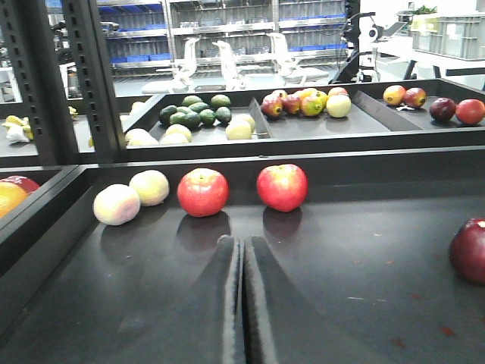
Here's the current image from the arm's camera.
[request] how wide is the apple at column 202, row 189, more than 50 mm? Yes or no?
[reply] yes
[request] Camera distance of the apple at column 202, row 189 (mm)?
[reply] 692 mm
